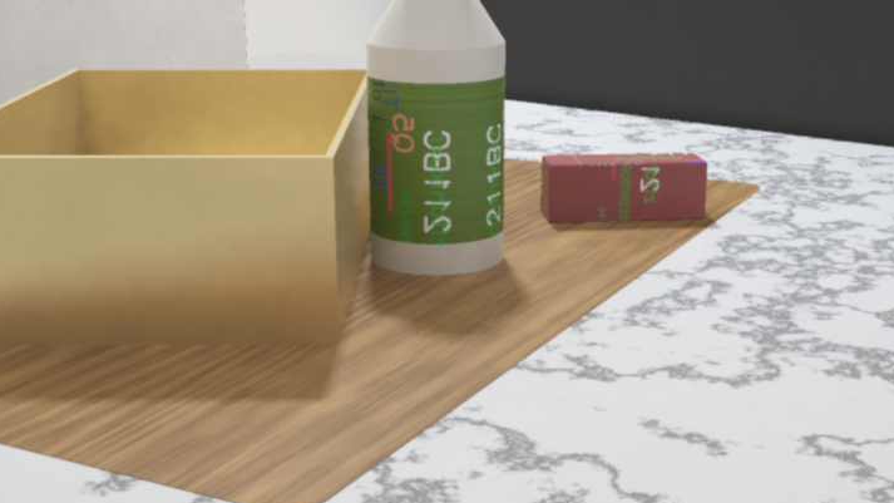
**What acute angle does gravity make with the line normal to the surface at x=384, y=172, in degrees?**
90°

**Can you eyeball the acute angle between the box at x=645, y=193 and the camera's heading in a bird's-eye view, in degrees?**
85°

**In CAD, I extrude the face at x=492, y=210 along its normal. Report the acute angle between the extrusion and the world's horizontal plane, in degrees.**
0°

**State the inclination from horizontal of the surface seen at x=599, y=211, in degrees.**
90°

